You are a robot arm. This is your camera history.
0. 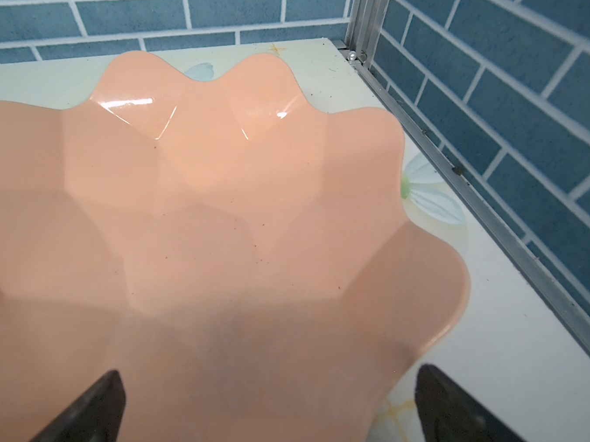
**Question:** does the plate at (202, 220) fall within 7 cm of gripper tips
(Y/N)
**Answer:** N.

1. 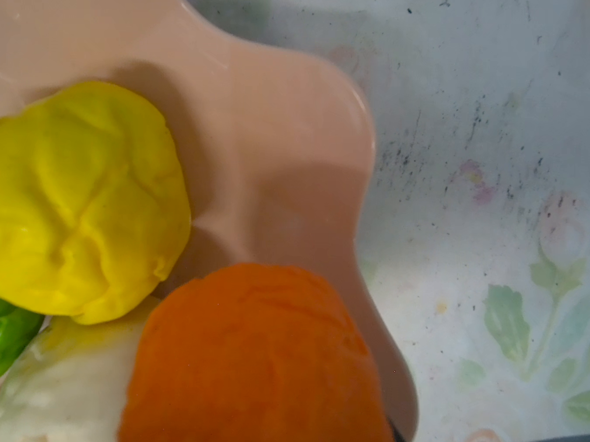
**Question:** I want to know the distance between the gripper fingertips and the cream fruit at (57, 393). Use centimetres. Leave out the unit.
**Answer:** 6.1

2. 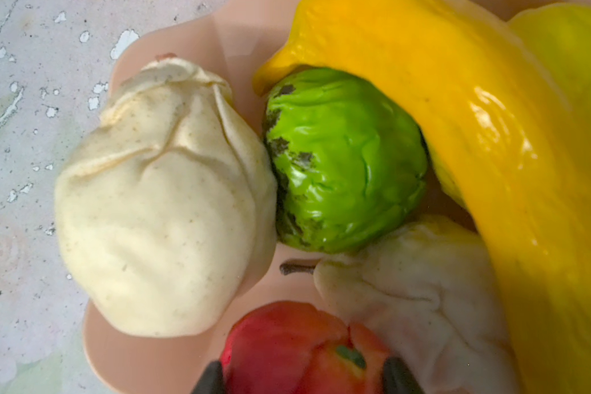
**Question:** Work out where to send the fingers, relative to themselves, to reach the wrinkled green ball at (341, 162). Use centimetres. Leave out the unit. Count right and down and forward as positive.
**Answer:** (1.4, -3.3, 4.5)

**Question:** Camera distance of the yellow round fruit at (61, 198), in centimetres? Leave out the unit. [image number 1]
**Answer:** 7.3

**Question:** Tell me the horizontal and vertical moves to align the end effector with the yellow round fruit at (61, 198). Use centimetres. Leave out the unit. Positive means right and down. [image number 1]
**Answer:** (-4.9, -5.8)

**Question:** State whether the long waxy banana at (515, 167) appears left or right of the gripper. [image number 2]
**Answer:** right

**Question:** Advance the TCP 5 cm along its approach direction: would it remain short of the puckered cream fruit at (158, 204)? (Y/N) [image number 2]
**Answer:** N.

